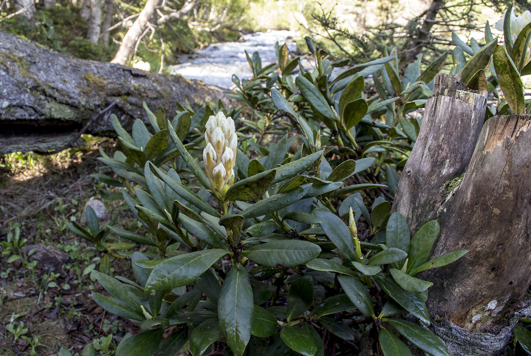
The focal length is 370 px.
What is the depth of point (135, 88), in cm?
175.3
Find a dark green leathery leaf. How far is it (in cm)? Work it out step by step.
Position in the image: (283, 253)
Endpoints: (244, 254), (320, 251)
Span in the image = sqrt((320 - 244)^2 + (254 - 251)^2) = 76 px
True span ≈ 10.5 cm
Depth = focal length * true span / span in the image = 370 * 10.5 / 76 = 51.1 cm
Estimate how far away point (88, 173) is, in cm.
186.7
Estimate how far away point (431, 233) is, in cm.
57.7
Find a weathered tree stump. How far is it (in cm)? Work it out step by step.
Position in the image: (440, 150)
Endpoints: (410, 228), (464, 85)
Span in the image = sqrt((464 - 410)^2 + (228 - 85)^2) = 153 px
True span ≈ 26.0 cm
Depth = focal length * true span / span in the image = 370 * 26.0 / 153 = 62.9 cm
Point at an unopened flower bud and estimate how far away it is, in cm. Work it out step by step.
Position in the image: (220, 152)
Endpoints: (220, 111), (221, 199)
Span in the image = sqrt((221 - 220)^2 + (199 - 111)^2) = 88 px
True span ≈ 12.2 cm
Depth = focal length * true span / span in the image = 370 * 12.2 / 88 = 51.3 cm
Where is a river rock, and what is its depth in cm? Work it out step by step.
Position in the image: (47, 257)
Endpoints: (25, 250), (66, 262)
Span in the image = sqrt((66 - 25)^2 + (262 - 250)^2) = 43 px
True span ≈ 15.6 cm
Depth = focal length * true span / span in the image = 370 * 15.6 / 43 = 134.2 cm
